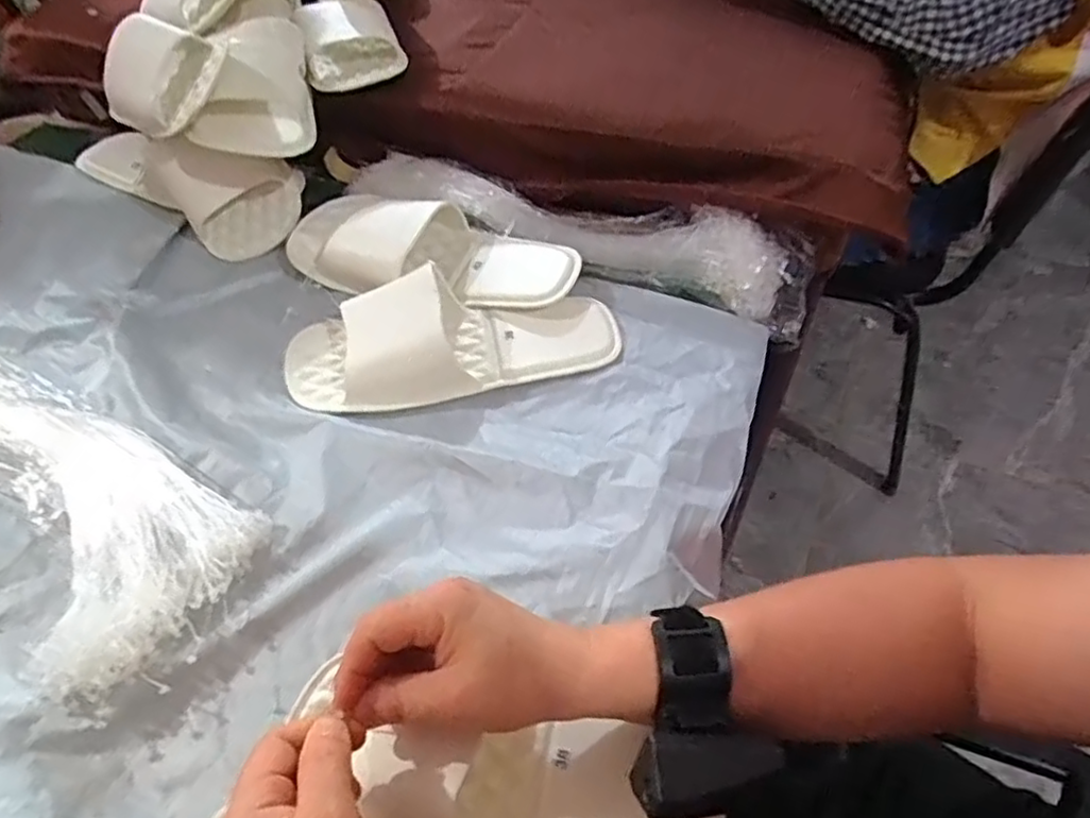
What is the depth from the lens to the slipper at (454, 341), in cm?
57.8
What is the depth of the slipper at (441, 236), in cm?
64.6
